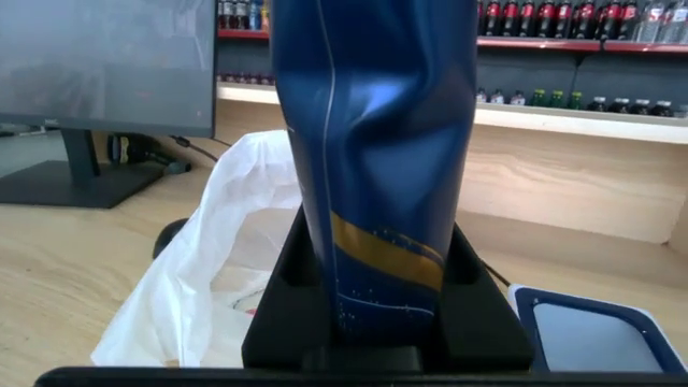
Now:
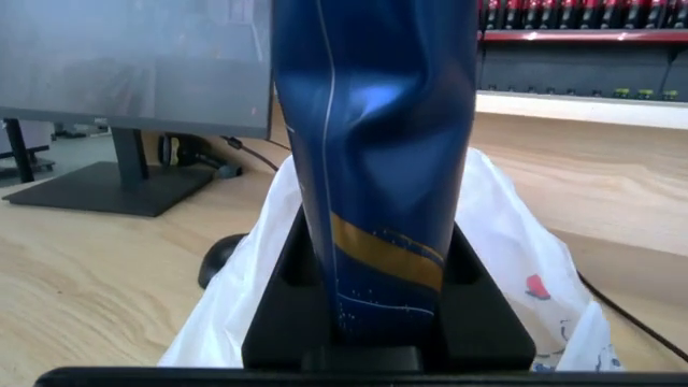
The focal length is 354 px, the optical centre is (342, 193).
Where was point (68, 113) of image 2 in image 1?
[17, 114]
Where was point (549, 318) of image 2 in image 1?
hidden
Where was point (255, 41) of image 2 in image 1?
[198, 52]
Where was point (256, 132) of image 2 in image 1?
[201, 132]
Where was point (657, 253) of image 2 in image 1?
[523, 222]
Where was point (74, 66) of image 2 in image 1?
[22, 70]
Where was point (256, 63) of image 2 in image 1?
[199, 72]
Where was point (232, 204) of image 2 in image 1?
[182, 196]
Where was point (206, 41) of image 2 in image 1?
[153, 51]
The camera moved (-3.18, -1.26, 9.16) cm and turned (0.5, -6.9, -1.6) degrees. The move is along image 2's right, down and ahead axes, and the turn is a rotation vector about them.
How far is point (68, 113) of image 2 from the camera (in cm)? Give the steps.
Same point in image 1: (17, 114)
Lens distortion: small
Without the rotation = (17, 114) rotated by (-0.5, 6.9, 1.6) degrees = (91, 117)
Disparity in x = 91 − 68 = 23 px
Pixels from centre = 91 − 342 = -251 px
Depth = (focal length × move right − pixels from centre × move ahead) / disparity = (354 × (-3.18) − (-251) × 9.16) / 23 = (-1125.72 − (-2299.16)) / 23 = 1173.44 / 23 = 51.0 cm
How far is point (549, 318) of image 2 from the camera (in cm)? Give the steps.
Same point in image 1: hidden, so can't triangulate
Estimated depth ≈ 27.2 cm
